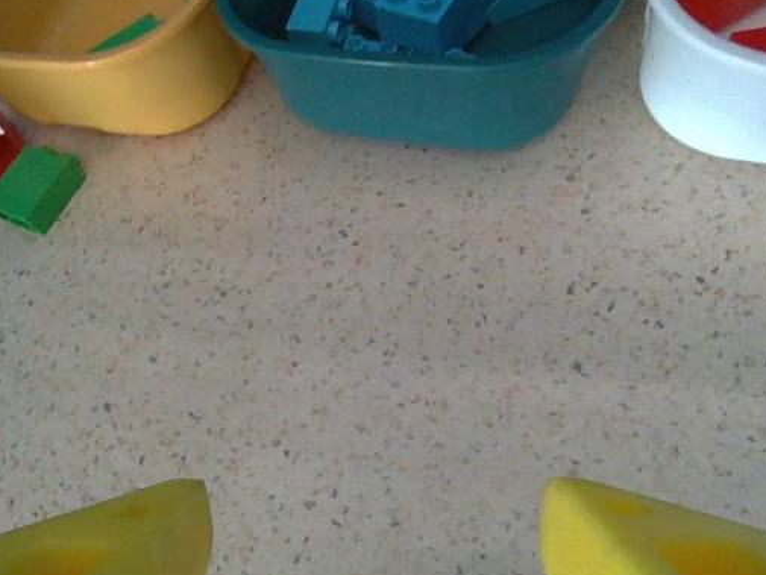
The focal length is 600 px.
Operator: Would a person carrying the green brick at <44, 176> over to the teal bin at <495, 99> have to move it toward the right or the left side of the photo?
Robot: Right
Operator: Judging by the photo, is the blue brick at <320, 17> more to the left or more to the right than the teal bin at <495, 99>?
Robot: Left
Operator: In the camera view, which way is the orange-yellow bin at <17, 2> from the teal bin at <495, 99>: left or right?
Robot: Left
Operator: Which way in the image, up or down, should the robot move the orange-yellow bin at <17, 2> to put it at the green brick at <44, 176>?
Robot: Down
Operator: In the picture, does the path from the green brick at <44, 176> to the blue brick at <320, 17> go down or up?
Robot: Up
